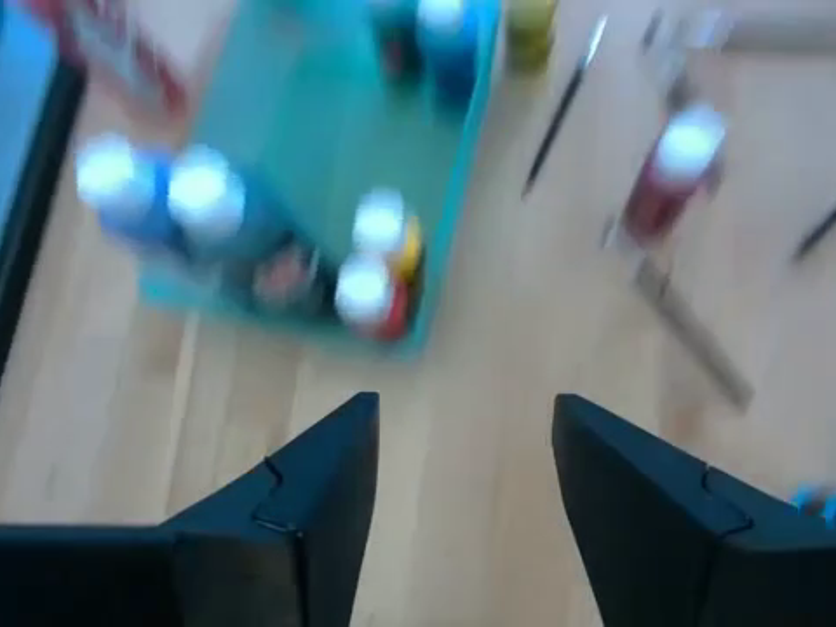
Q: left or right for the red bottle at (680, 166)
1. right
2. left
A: 1
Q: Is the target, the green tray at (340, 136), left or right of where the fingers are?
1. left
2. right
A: 1
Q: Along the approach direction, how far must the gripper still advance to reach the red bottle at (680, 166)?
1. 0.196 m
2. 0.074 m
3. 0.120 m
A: 1
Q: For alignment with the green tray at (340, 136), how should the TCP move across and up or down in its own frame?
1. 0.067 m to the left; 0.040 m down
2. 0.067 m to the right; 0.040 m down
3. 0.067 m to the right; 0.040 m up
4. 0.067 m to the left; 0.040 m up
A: 4
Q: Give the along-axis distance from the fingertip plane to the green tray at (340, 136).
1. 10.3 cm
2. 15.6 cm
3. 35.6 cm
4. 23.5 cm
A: 3
